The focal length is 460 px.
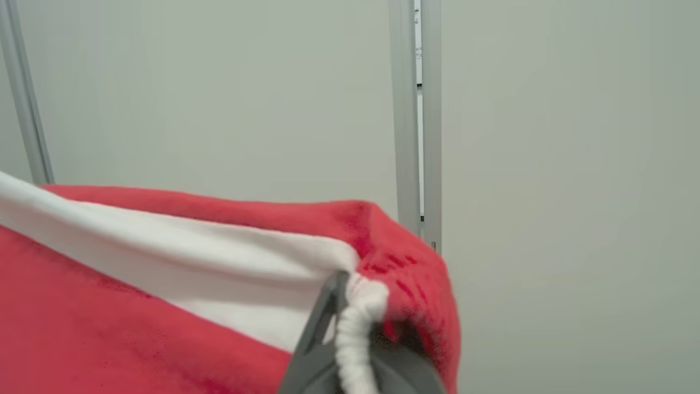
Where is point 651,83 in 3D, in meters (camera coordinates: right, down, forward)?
(0.390, -0.146, 0.607)

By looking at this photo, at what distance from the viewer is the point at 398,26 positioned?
2.431 feet

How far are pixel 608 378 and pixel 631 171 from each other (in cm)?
31.8

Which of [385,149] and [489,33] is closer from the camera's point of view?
[489,33]

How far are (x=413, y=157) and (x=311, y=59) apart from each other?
247 millimetres

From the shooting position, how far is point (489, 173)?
0.71 metres

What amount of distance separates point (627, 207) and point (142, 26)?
0.95 meters

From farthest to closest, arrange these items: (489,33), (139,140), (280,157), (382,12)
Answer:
(139,140) → (280,157) → (382,12) → (489,33)

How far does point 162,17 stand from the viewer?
941mm

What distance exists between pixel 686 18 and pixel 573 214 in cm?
27.6

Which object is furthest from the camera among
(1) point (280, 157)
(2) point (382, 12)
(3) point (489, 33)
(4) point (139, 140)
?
(4) point (139, 140)

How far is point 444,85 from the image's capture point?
72.4 centimetres

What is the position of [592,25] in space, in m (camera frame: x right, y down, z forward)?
(0.320, -0.225, 0.629)

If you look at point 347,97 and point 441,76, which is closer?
point 441,76

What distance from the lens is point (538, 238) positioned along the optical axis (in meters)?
0.69

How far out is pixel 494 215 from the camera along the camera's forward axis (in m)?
0.72

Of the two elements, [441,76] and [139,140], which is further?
[139,140]

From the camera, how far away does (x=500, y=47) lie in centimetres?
68.2

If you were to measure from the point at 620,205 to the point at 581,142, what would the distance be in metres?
0.10

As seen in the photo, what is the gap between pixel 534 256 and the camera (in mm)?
700

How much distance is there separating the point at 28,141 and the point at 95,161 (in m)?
0.21

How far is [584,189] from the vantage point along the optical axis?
25.89 inches

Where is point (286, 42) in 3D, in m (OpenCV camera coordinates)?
(-0.111, -0.267, 0.830)
